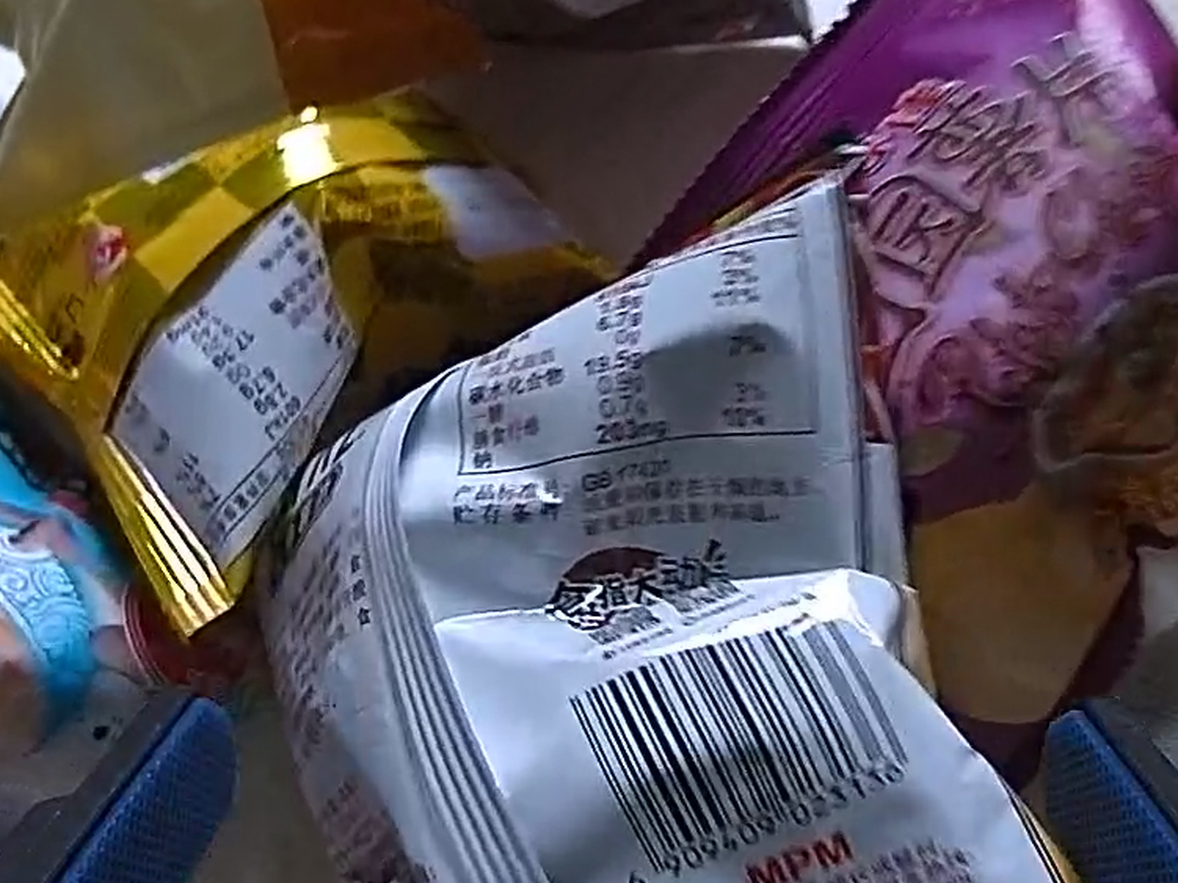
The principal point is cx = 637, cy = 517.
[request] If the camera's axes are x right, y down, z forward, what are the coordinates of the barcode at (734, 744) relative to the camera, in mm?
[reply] (10, 32, 94)
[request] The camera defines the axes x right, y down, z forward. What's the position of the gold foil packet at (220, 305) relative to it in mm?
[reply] (-61, -18, 130)
